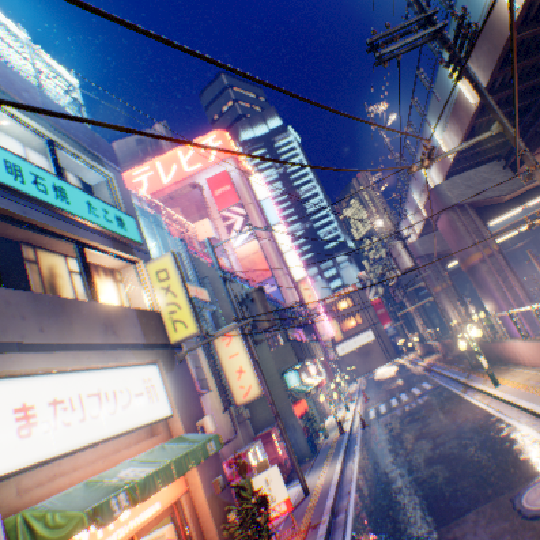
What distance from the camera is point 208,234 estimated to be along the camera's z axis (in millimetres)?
46606

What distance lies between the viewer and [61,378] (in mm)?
8393

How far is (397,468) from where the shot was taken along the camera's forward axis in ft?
46.5

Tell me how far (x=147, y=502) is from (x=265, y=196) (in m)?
43.2

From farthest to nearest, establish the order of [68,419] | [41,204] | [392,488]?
[392,488] > [41,204] > [68,419]

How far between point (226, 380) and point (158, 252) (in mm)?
6440

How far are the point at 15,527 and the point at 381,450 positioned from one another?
13.6 meters

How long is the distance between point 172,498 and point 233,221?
129 feet

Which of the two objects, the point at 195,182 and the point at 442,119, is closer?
the point at 442,119

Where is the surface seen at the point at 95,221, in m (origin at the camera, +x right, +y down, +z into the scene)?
(-4.26, -1.34, 11.49)

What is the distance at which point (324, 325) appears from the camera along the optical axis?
46872mm

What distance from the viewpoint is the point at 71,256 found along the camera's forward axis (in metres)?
11.2

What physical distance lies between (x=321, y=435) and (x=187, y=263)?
1304 cm

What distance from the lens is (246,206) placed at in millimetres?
49055

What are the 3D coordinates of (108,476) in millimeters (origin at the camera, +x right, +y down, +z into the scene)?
(-2577, 3293, 8240)

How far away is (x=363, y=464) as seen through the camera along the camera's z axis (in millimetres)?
16879

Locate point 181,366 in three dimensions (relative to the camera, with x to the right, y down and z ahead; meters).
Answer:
(-2.30, 2.49, 12.87)

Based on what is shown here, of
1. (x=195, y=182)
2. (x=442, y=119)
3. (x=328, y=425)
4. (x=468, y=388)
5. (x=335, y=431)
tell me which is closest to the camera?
(x=442, y=119)

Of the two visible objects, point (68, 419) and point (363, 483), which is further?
point (363, 483)

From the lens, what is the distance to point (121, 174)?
14.7 metres

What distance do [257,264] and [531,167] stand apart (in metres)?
39.3

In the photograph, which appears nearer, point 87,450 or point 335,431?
point 87,450

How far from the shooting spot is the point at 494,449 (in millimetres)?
11280
